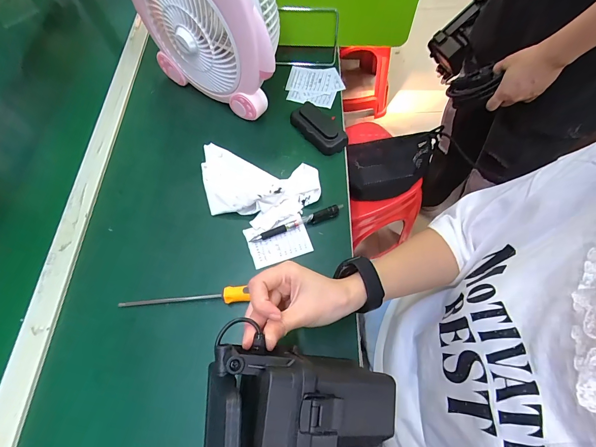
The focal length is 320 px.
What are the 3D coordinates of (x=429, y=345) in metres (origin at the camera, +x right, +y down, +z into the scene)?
(0.168, 0.156, 0.405)

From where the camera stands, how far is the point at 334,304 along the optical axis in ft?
1.059

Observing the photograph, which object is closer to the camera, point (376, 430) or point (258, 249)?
point (376, 430)

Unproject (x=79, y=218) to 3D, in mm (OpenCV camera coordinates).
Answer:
(-334, -8, 484)

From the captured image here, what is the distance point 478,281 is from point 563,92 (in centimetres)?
42.6

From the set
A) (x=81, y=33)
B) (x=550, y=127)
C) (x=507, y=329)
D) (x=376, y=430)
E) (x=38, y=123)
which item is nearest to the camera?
(x=376, y=430)

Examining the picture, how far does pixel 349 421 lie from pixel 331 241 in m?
0.258

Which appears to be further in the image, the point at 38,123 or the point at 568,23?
the point at 38,123

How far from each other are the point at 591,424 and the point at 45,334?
55.3 cm

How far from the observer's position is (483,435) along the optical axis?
28.9 cm

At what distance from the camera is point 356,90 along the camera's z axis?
1.398 meters

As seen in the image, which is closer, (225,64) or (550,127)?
(225,64)

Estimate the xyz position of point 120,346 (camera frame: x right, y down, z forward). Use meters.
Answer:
(-0.227, 0.158, 0.406)

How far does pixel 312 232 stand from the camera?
463 mm

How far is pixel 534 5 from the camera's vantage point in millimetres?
561

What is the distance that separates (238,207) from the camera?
469 millimetres

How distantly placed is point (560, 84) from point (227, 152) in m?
0.562

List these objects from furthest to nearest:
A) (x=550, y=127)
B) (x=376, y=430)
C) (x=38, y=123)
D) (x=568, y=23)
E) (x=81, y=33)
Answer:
1. (x=38, y=123)
2. (x=81, y=33)
3. (x=550, y=127)
4. (x=568, y=23)
5. (x=376, y=430)

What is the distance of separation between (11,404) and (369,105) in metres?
1.327

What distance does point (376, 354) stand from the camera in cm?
52.2

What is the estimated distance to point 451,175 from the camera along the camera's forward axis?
103.1 centimetres

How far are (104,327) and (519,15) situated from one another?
0.878 meters

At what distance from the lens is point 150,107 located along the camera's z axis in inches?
22.83
